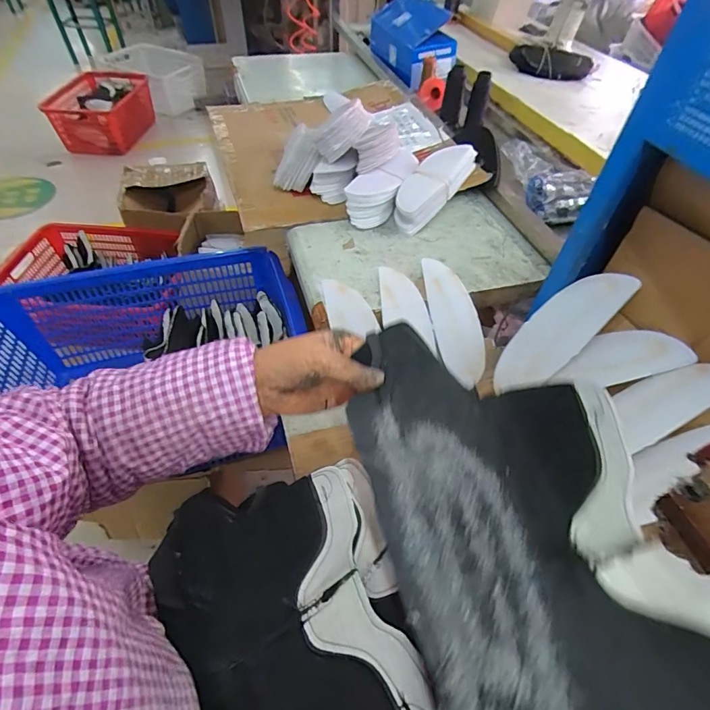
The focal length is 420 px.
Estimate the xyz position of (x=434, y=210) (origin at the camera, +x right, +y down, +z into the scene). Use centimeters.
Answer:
(14.5, -26.1, 76.2)

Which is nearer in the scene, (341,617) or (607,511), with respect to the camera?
(607,511)

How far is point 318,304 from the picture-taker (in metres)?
0.627

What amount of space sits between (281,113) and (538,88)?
26.27 inches

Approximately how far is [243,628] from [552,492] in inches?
10.79

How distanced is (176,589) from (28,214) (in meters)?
2.229

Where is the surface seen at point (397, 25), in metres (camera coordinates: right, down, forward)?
(0.122, -0.949, 1.214)

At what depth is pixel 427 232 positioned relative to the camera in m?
0.753

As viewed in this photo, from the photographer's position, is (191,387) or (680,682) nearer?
(680,682)

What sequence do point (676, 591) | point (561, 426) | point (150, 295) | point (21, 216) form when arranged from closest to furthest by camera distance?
point (676, 591) < point (561, 426) < point (150, 295) < point (21, 216)

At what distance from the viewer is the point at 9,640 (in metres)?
0.184

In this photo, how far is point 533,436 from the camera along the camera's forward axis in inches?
12.17

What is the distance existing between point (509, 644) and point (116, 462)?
12.55 inches

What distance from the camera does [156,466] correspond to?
14.48 inches

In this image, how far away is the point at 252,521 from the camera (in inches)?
17.23

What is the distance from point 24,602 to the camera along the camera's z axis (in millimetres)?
196

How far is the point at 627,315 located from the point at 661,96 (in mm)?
241

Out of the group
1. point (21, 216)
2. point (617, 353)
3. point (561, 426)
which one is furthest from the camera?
point (21, 216)

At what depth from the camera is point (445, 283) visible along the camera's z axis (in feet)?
2.159

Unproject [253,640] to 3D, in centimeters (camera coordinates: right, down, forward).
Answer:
(-8.3, 23.5, 34.5)

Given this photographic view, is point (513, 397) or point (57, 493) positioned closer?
point (57, 493)

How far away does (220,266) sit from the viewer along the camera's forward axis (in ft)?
3.080

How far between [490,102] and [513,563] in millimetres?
1069
